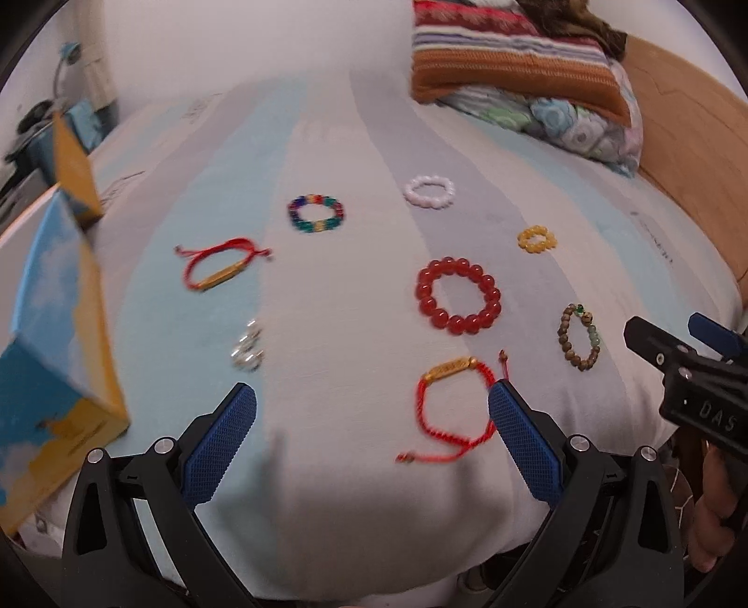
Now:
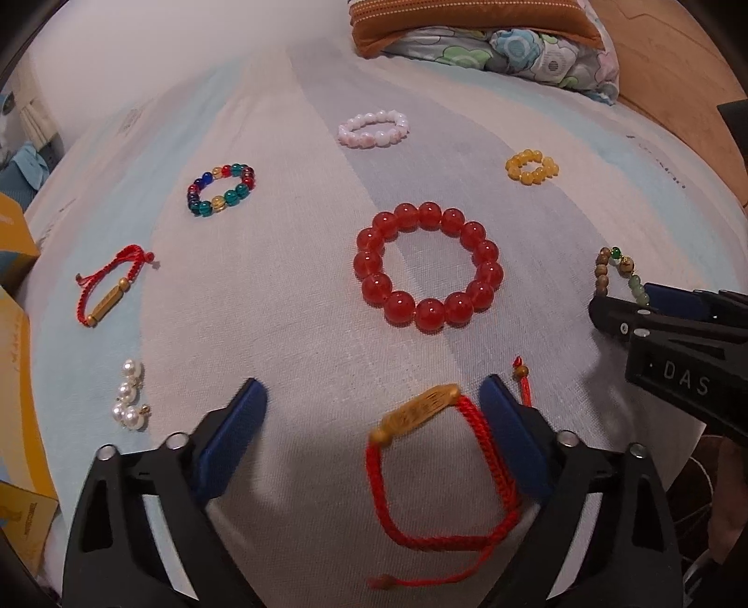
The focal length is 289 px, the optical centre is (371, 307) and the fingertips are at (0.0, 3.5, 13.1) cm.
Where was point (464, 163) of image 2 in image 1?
[491, 231]
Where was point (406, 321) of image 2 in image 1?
[442, 326]
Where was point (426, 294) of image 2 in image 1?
[455, 313]
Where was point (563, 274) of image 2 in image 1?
[541, 314]
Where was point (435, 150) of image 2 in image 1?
[472, 217]
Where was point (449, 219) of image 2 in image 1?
[474, 271]
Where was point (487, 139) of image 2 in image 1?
[510, 212]
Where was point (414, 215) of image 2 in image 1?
[453, 265]
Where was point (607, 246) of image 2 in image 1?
[574, 303]
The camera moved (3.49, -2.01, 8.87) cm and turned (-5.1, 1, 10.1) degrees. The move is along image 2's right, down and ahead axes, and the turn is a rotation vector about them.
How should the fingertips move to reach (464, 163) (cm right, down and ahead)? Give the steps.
Same point in image 1: (491, 231)
Lens distortion: too large to triangulate
Depth by eye ≈ 19.0 cm
Right of the camera ≈ 7.1 cm
Down from the camera ≈ -10.8 cm
From the fingertips = (right, down, depth) − fingertips = (7.1, -10.8, 19.0) − (0.0, 3.5, 13.1) = (7.1, -14.3, 5.9) cm
Between the fingers? no
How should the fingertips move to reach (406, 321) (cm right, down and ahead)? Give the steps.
Same point in image 1: (442, 326)
Lens distortion: small
Corrected for the turn = (442, 326) rotated by (5.1, -1, -10.1) degrees = (437, 288)
Parallax in y = 288 − 321 = -33 px
Pixels from centre = 288 − 307 = -19 px
Depth = (focal length × move down − pixels from centre × move ahead) ÷ parallax = (289 × (-2.01) − (-19) × 8.87) ÷ (-33) = (-580.89 − (-168.53)) ÷ (-33) = -412.36 ÷ (-33) = 12.5 cm
Right of the camera = (x − centre x) × depth ÷ focal length = (406 − 371) × 12.5 ÷ 289 = 1.5 cm
Down from the camera = (y − centre y) × depth ÷ focal length = (321 − 307) × 12.5 ÷ 289 = 0.6 cm
From the fingertips = (right, down, depth) − fingertips = (1.5, 0.6, 12.5) − (0.0, 3.5, 13.1) = (1.5, -2.9, -0.6) cm
Between the fingers? no
